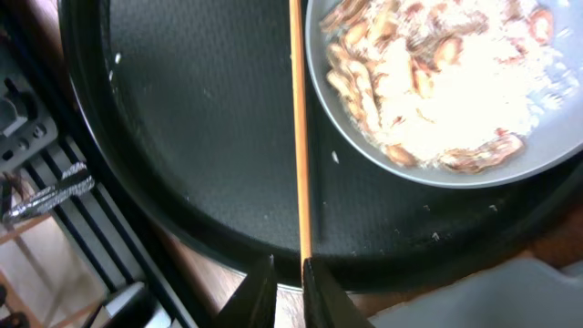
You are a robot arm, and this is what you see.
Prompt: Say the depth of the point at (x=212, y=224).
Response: 23.7 centimeters

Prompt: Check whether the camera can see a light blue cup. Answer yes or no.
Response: no

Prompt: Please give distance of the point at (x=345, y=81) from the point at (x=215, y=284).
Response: 19.1 centimeters

